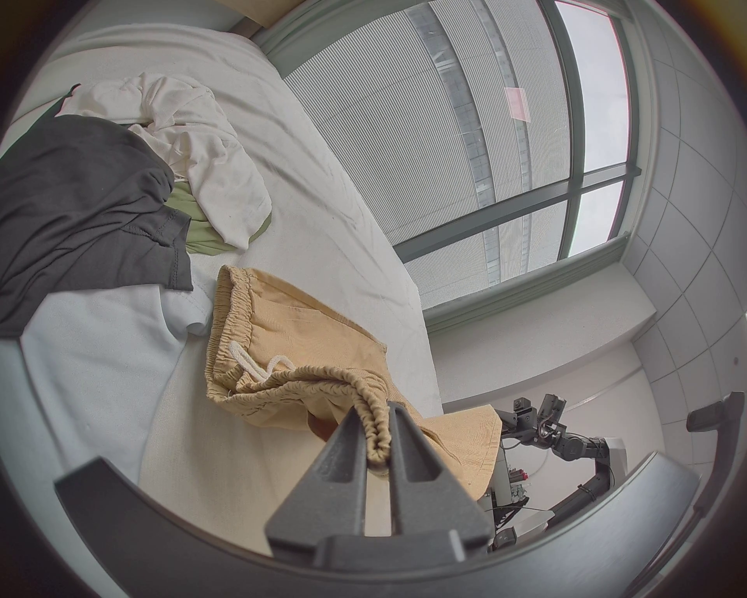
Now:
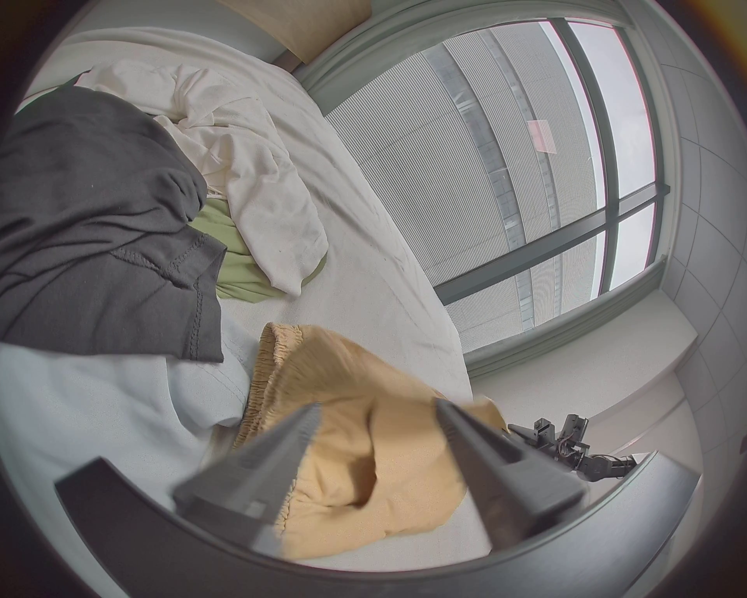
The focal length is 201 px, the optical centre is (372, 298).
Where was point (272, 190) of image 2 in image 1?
[222, 169]
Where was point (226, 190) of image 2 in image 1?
[187, 174]
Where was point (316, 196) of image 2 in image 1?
[264, 165]
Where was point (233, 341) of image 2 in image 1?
[199, 280]
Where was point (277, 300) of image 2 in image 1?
[230, 253]
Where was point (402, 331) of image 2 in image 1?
[345, 280]
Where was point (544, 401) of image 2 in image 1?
[504, 355]
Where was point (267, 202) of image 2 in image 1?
[218, 179]
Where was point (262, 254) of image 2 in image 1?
[216, 219]
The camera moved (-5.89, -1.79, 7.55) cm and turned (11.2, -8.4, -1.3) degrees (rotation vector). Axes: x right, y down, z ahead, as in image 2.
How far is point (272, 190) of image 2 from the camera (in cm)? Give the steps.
Same point in image 1: (222, 169)
Lens distortion: too large to triangulate
Depth by eye ≈ 18.1 cm
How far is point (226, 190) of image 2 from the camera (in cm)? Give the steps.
Same point in image 1: (187, 174)
Lens distortion: too large to triangulate
Depth by eye ≈ 14.2 cm
